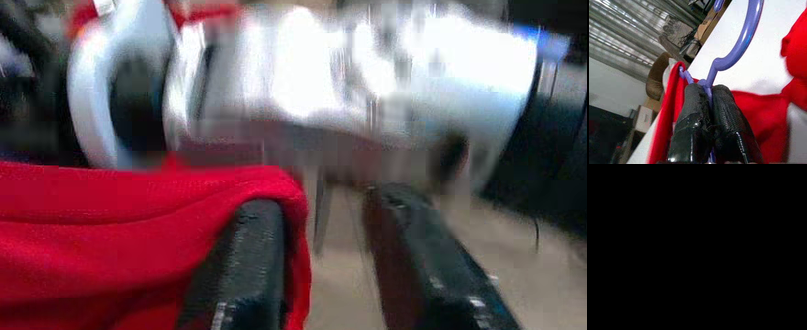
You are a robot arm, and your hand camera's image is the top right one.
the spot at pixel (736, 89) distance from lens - 278 mm
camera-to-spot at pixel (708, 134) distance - 59 mm
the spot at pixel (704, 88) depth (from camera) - 92 mm
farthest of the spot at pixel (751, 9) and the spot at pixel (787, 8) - The spot at pixel (787, 8)
